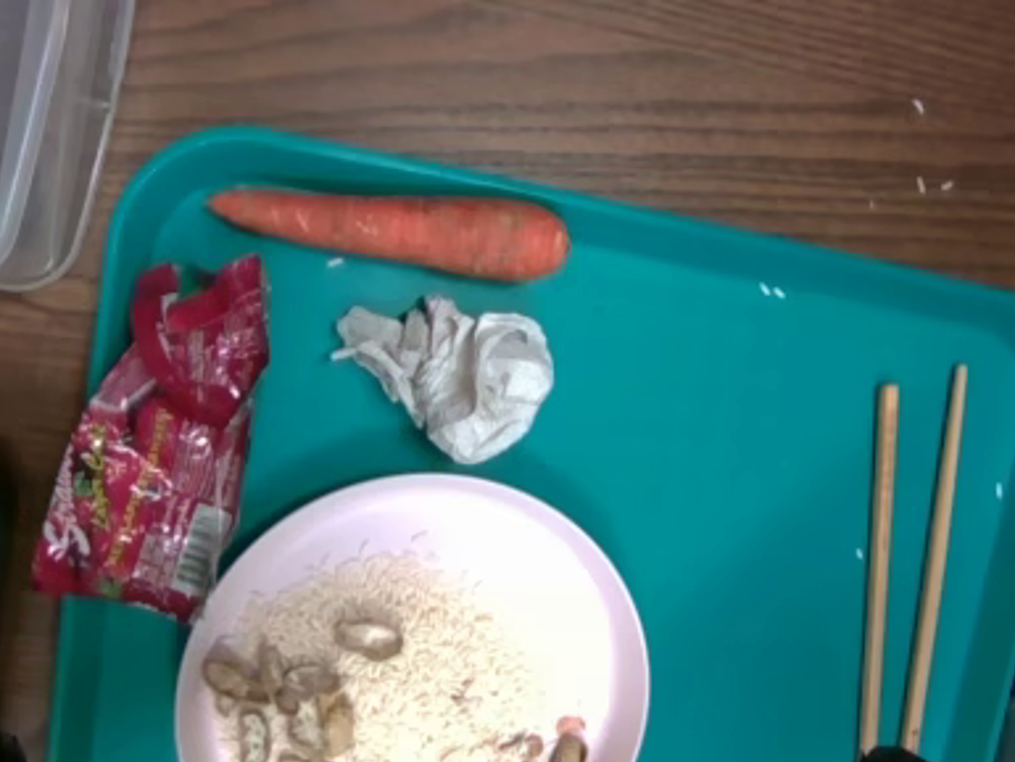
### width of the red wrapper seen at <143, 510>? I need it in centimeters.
5.5 cm wide.

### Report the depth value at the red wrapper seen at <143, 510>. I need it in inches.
Around 11.9 in.

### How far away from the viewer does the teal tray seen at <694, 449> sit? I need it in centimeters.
I'd say 36.1 cm.

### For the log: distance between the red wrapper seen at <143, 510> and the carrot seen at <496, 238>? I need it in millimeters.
About 158 mm, straight-line.

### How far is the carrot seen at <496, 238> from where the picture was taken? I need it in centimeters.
Estimated at 30.6 cm.

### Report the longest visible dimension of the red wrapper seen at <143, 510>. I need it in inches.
4.6 in end to end.

